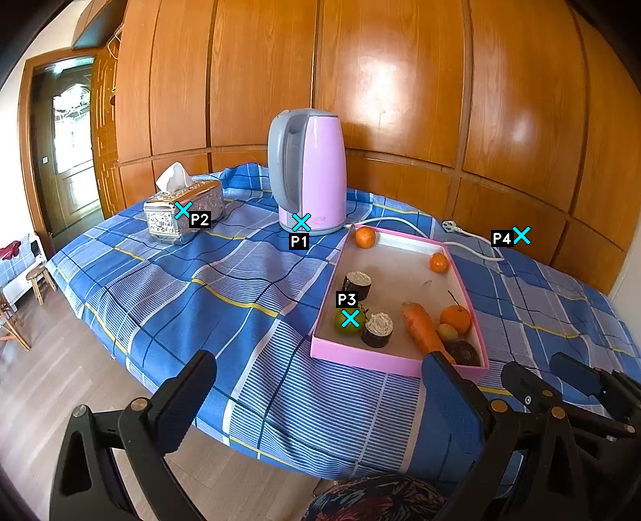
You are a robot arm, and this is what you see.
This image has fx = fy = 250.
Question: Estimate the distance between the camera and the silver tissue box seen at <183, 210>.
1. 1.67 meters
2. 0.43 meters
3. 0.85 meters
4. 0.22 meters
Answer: 2

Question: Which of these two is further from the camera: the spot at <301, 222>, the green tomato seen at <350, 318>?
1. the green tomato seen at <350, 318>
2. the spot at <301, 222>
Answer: 2

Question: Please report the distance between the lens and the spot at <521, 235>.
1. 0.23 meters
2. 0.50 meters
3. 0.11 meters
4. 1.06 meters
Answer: 2

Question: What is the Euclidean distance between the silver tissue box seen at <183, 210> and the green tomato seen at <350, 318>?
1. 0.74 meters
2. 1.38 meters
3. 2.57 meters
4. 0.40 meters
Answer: 4

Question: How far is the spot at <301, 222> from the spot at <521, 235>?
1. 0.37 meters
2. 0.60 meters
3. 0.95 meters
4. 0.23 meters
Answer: 2

